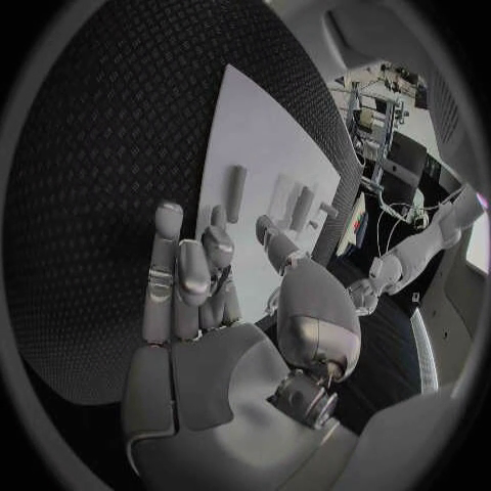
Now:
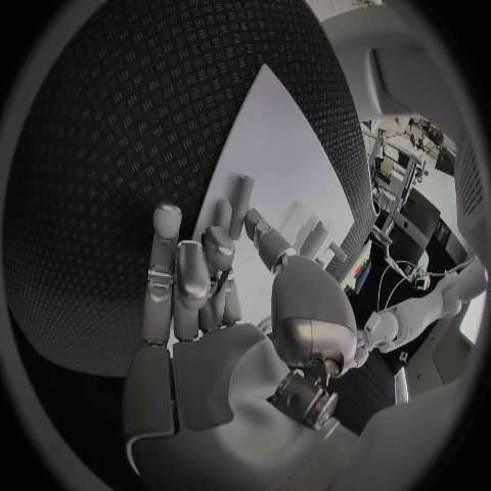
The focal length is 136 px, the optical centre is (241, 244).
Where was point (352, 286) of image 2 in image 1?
[353, 242]
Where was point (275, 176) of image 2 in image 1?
[257, 158]
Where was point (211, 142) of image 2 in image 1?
[195, 146]
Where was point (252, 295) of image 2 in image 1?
[256, 271]
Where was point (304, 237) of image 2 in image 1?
[293, 204]
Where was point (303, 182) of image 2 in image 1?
[283, 156]
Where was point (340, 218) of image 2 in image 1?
[325, 179]
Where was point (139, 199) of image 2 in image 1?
[143, 215]
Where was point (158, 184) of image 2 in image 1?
[157, 196]
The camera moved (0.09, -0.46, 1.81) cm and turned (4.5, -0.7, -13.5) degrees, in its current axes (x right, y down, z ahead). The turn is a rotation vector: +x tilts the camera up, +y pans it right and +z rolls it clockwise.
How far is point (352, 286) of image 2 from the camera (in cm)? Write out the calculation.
In image 1: (353, 242)
Lens distortion: too large to triangulate
Depth ~ 128.2 cm
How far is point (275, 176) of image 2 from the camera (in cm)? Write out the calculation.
In image 1: (257, 158)
Lens distortion: too large to triangulate
Depth ~ 13.5 cm
